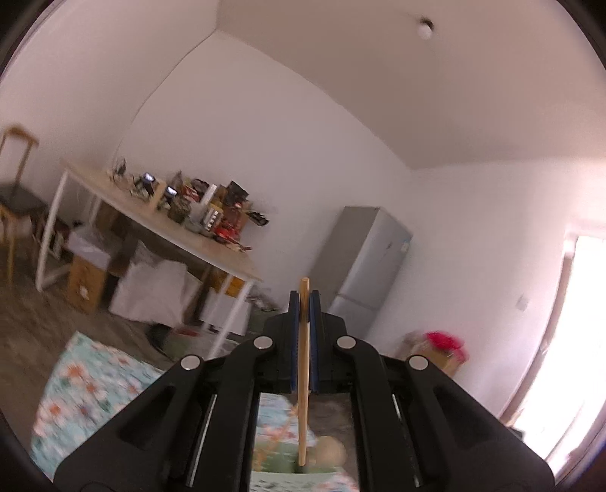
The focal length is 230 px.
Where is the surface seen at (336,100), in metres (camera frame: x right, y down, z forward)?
(0.392, -1.743, 2.503)

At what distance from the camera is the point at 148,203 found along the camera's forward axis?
3.644 ft

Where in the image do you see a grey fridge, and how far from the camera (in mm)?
[364,265], 2088 mm

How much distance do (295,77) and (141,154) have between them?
1.93 meters

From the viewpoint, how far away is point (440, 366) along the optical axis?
1.23 meters

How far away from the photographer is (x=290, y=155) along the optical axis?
92.06 inches

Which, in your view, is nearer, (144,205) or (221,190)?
(144,205)

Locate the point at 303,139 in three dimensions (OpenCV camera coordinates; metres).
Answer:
(-0.011, -1.107, 2.382)

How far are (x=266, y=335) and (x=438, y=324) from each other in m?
2.11

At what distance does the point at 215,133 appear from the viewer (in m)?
2.02

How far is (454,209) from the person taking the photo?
2.10 metres

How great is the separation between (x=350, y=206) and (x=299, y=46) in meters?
1.91

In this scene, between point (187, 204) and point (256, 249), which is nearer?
point (187, 204)

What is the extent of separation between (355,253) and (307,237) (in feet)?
2.04

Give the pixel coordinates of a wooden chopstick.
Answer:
(303,379)

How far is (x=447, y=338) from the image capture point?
4.556 feet

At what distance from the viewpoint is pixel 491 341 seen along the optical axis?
1212mm

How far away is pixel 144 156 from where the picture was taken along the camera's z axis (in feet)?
5.80

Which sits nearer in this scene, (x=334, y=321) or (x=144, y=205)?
(x=334, y=321)
